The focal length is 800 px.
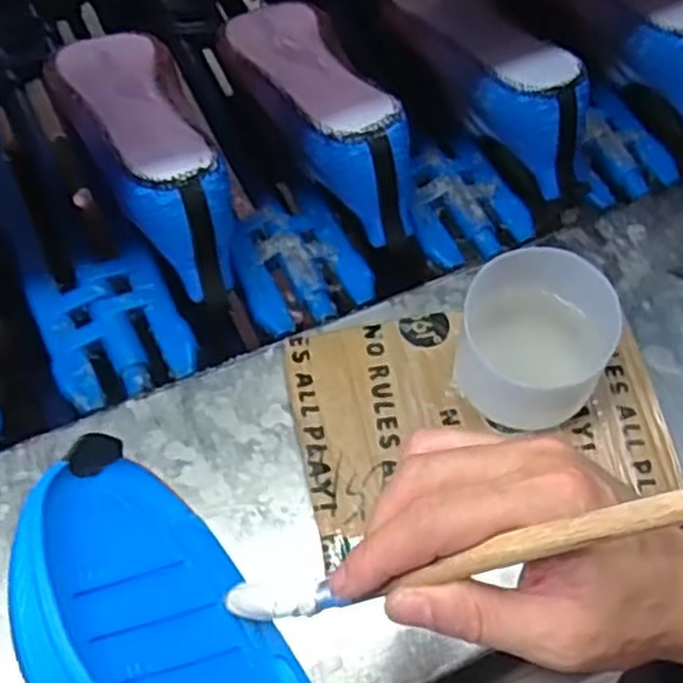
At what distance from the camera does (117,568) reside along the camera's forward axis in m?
0.291

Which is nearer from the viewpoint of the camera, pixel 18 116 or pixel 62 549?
pixel 62 549

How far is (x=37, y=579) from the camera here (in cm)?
26.3

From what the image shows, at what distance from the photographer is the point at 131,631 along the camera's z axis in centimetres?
27.8

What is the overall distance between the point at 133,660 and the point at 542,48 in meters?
0.525

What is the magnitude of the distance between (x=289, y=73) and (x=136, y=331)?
221 mm

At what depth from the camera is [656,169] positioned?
2.242ft

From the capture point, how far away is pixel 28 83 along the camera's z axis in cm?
71.8

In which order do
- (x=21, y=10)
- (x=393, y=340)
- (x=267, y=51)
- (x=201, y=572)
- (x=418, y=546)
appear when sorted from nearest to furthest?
(x=418, y=546)
(x=201, y=572)
(x=393, y=340)
(x=267, y=51)
(x=21, y=10)

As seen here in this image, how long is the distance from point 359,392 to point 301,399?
37mm

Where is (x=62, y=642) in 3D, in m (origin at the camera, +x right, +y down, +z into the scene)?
(-0.088, 0.096, 0.253)

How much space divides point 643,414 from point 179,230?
1.065 feet

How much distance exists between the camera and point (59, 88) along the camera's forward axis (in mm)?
624

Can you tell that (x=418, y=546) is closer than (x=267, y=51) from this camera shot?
Yes

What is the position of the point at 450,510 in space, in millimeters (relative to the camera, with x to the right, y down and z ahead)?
(36, 56, 255)

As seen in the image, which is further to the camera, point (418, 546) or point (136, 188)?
point (136, 188)

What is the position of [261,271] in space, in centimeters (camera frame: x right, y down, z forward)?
(-5.9, -5.1, 61.8)

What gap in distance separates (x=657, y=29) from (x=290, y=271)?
1.131ft

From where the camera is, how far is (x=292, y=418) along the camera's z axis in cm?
51.3

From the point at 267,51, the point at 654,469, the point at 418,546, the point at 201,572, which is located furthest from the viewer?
the point at 267,51

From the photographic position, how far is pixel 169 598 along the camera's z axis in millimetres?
300

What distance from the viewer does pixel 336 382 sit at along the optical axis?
51.7 centimetres

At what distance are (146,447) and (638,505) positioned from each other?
353mm
